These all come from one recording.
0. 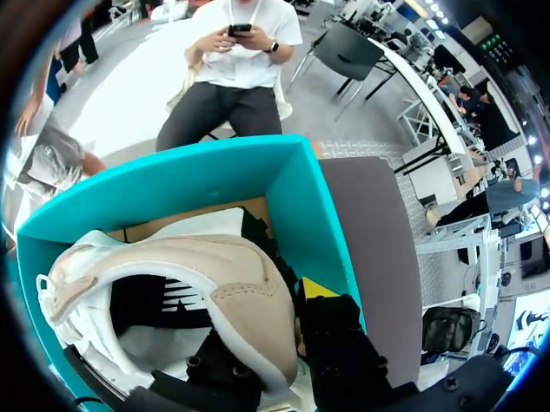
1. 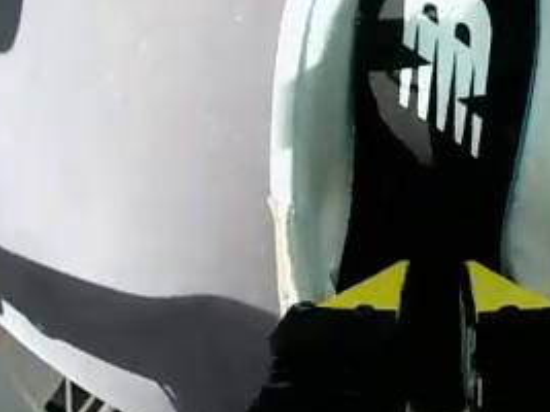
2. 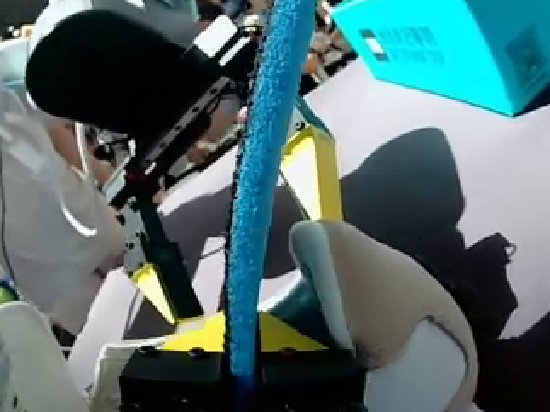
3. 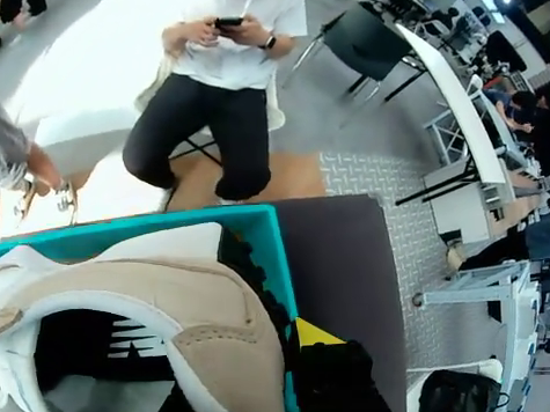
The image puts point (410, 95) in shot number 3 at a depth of 7.6 ft.
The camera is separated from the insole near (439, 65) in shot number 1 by 0.5 ft.
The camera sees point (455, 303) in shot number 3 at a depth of 5.4 ft.
